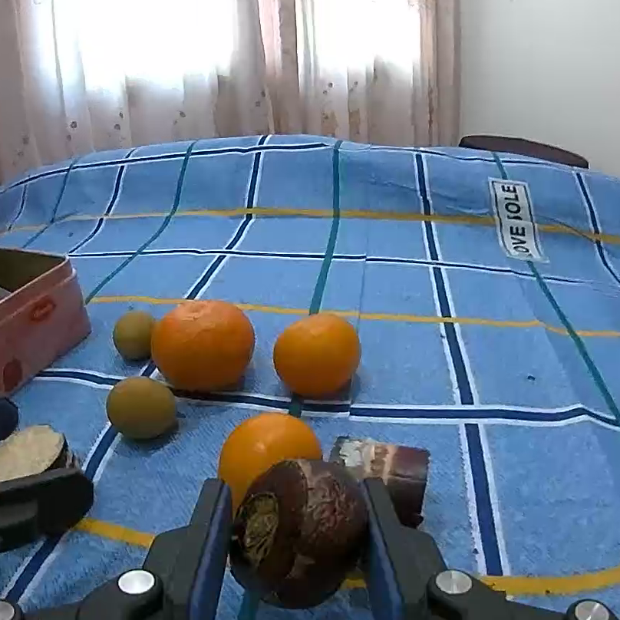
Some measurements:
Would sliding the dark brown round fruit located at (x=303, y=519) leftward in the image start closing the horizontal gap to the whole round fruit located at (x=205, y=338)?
yes

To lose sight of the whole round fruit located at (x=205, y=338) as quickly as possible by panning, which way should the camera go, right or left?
right

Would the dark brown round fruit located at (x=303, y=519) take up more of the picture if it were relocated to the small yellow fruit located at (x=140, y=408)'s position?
no

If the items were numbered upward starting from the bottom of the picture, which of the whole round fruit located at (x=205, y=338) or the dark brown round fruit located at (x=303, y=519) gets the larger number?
the whole round fruit

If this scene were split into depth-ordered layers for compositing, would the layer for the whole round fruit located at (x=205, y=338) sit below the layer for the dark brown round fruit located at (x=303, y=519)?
yes

